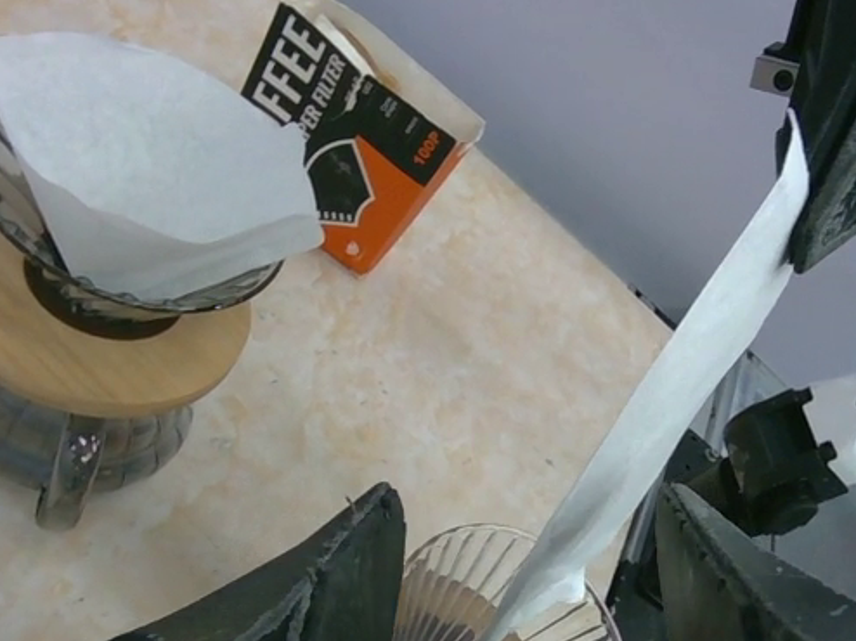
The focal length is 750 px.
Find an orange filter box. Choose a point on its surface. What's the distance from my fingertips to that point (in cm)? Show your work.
Where the fingertips would meet: at (528, 503), depth ≈ 14.9 cm
Orange filter box: at (390, 129), depth ≈ 47.9 cm
Ahead = object depth - fingertip depth = 47.9 - 14.9 = 33.0 cm
Right of the fingertips ≈ -8.8 cm
Down from the fingertips ≈ -19.7 cm
Straight-line distance = √(ahead² + right² + down²) = √(33.0² + (-8.8)² + (-19.7)²) = 39.4 cm
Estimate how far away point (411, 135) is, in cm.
47.8
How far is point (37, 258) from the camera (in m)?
0.238
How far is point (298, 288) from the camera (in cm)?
51.7
